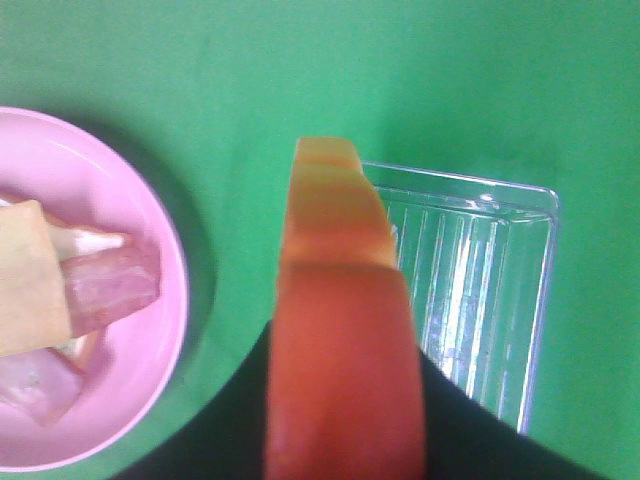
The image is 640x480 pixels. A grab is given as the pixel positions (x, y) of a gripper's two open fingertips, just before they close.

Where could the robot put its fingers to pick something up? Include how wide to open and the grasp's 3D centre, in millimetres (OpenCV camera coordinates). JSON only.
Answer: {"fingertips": [[502, 226], [548, 173]], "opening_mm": 42, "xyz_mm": [126, -14, 308]}

